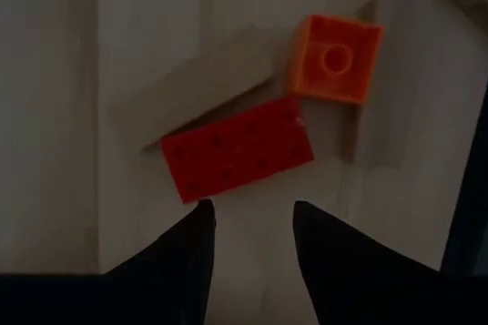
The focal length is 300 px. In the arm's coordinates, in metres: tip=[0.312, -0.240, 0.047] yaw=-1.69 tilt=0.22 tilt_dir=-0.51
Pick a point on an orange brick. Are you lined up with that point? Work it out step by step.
Orange brick: pixel (337, 59)
Where the gripper would land: (243, 190)
Gap right in the picture ≈ 0.036 m
Gap up in the picture ≈ 0.061 m
Picture right, in the arm's axes = (cos(yaw), sin(yaw)) = (cos(-1.69), sin(-1.69)) = (-0.119, -0.993)
Picture up, in the arm's axes = (-sin(yaw), cos(yaw)) = (0.993, -0.119)
Move = gap right × picture right + gap up × picture up = 0.036 × (-0.119, -0.993) + 0.061 × (0.993, -0.119) = (0.056, -0.043) m
Target = tip + move = (0.312, -0.240) + (0.056, -0.043) = (0.368, -0.283) m
Length of the move = √(0.056² + (-0.043)²) = 0.071 m
Lined up (within 0.02 m)? 0.071 ≥ 0.02, so no
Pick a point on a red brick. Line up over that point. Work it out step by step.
Red brick: pixel (237, 161)
Where the gripper would land: (243, 190)
Gap right in the picture ≈ -0.006 m
Gap up in the picture ≈ 0.018 m
Picture right, in the arm's axes = (cos(yaw), sin(yaw)) = (cos(-1.69), sin(-1.69)) = (-0.119, -0.993)
Picture up, in the arm's axes = (-sin(yaw), cos(yaw)) = (0.993, -0.119)
Move = gap right × picture right + gap up × picture up = -0.006 × (-0.119, -0.993) + 0.018 × (0.993, -0.119) = (0.019, 0.004) m
Target = tip + move = (0.312, -0.240) + (0.019, 0.004) = (0.331, -0.236) m
Length of the move = √(0.019² + 0.004²) = 0.019 m
Lined up already (within 0.02 m)? 0.019 < 0.02, so yes
